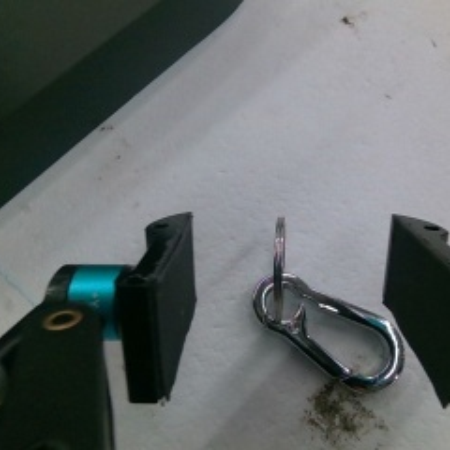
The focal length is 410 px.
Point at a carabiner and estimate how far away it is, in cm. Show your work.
Position in the image: (291, 327)
Edges: (274, 273), (389, 383)
Size in pixels = √((389 - 274)² + (383 - 273)²) = 159 px
Physical size ≈ 4.6 cm
Distance = focal length · physical size / size in pixels = 410 · 4.6 / 159 = 11.9 cm
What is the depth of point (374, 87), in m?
0.166
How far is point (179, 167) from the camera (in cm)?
14.9
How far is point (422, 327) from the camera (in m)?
0.084
